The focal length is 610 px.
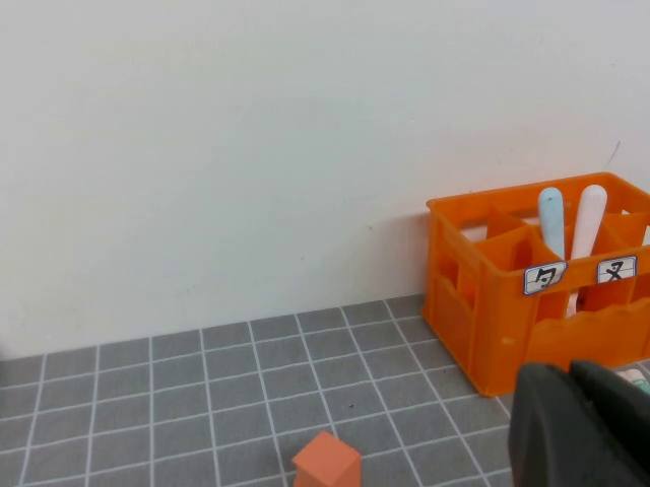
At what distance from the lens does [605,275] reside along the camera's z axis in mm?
504

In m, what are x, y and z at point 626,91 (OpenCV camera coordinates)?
(0.300, -0.159, 0.609)

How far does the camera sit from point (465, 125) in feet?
1.937

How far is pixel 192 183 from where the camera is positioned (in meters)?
0.562

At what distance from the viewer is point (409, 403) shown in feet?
1.778

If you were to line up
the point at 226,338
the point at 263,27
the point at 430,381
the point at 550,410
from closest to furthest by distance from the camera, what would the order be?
the point at 550,410 → the point at 263,27 → the point at 430,381 → the point at 226,338

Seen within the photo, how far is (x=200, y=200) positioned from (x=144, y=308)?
0.437ft

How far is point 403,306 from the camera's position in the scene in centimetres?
66.4

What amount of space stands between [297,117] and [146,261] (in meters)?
0.201

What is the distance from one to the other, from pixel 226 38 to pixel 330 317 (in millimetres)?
300

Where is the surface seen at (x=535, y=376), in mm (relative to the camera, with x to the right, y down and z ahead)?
(36, 21, 104)

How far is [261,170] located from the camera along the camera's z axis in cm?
57.0

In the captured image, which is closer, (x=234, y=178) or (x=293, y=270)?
(x=234, y=178)

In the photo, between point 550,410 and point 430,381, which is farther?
point 430,381

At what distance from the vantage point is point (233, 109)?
1.754ft

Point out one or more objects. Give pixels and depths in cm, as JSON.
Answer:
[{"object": "fork", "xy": [550, 217], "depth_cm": 55.5}, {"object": "pink utensil", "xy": [589, 217], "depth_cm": 56.2}]

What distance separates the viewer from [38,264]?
1.878ft

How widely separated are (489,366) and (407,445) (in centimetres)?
9.9
